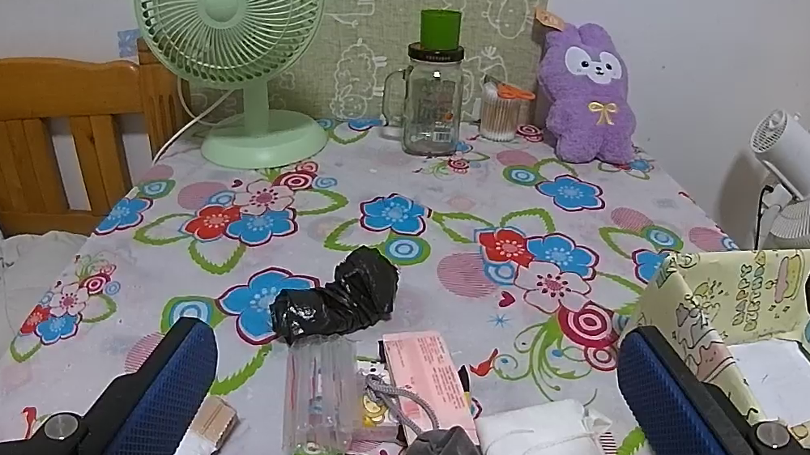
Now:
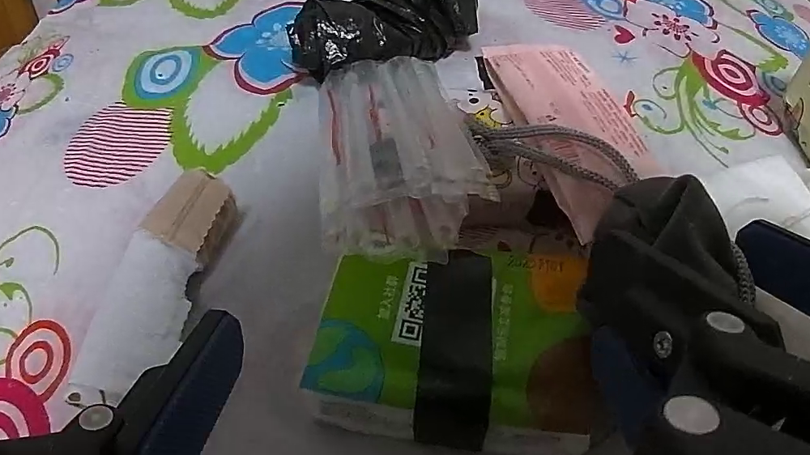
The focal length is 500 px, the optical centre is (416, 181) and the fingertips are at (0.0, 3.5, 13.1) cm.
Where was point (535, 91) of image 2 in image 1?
[404, 368]
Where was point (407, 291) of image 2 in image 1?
out of view
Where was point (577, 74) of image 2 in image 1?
[436, 355]
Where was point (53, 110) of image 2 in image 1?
[110, 327]
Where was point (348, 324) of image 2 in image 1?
out of view
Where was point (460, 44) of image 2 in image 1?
[382, 317]
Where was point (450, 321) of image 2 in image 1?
out of view
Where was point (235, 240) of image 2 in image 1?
[235, 435]
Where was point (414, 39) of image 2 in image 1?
[348, 318]
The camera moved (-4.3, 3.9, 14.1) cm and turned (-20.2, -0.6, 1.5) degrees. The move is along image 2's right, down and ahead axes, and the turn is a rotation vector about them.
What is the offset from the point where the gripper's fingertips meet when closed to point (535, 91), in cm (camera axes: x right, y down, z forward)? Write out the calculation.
Same point in image 1: (404, 368)
Lens distortion: small
Without the rotation = (404, 368) rotated by (20.2, 0.6, -1.5) degrees = (412, 184)
Parallax in x = 412 - 535 = -123 px
Pixels from centre = 412 - 416 = -4 px
Depth = (focal length × move right - pixels from centre × move ahead) / parallax = (500 × (-4.3) - (-4) × 14.1) / (-123) = (-2150 - (-56.4)) / (-123) = -2093.6 / (-123) = 17.0 cm
Right of the camera ≈ 4.2 cm
Down from the camera ≈ -3.1 cm
From the fingertips = (right, down, depth) - fingertips = (4.2, -3.1, 17.0) - (0.0, 3.5, 13.1) = (4.2, -6.6, 3.9) cm
Between the fingers? no
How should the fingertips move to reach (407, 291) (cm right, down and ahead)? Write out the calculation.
Same point in image 1: out of view, so can't triangulate
Estimated depth ≈ 12.3 cm
Right of the camera = (x - centre x) × depth / focal length = (407 - 416) × 12.3 / 500 = -0.2 cm
Down from the camera = (y - centre y) × depth / focal length = (291 - 181) × 12.3 / 500 = 2.7 cm
From the fingertips = (right, down, depth) - fingertips = (-0.2, 2.7, 12.3) - (0.0, 3.5, 13.1) = (-0.2, -0.8, -0.8) cm
Between the fingers? yes
